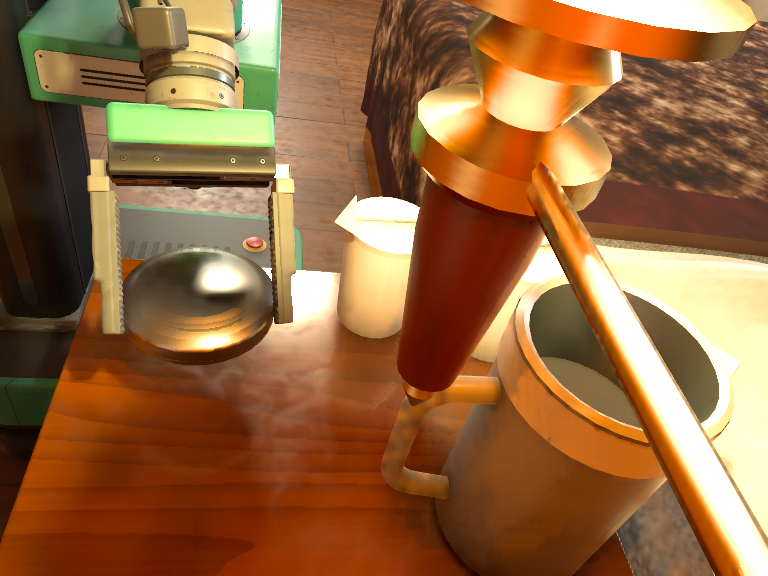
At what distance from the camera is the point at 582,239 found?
0.441 feet

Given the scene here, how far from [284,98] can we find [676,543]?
206.9 centimetres

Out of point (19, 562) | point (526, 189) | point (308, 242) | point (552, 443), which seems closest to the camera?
point (526, 189)

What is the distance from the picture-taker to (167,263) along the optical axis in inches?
17.95

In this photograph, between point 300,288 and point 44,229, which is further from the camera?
point 44,229

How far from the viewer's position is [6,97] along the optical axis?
694 millimetres

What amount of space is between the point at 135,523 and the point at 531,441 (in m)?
0.27

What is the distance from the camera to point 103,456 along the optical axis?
42.9 cm

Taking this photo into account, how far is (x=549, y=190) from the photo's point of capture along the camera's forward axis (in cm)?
14.9

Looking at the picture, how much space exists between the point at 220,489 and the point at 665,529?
375 millimetres

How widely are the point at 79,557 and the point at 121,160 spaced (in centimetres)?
25.9

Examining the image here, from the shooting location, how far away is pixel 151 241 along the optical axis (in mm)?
1140

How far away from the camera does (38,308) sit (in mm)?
919

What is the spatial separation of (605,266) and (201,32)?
0.37 m

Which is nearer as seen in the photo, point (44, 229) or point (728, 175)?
point (44, 229)

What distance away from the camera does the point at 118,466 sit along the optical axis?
42.6cm

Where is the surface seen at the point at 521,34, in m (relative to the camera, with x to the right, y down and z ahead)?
(0.034, -0.062, 0.144)

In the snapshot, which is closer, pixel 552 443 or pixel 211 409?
pixel 552 443

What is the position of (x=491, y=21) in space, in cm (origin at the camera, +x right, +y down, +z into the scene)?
(2.7, -6.8, 15.1)

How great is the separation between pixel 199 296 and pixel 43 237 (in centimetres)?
53.3

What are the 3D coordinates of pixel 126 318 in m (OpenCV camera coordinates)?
(-0.182, 0.022, 0.417)

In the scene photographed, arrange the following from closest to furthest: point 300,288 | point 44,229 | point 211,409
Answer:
point 211,409, point 300,288, point 44,229

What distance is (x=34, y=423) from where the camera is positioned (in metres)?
0.93
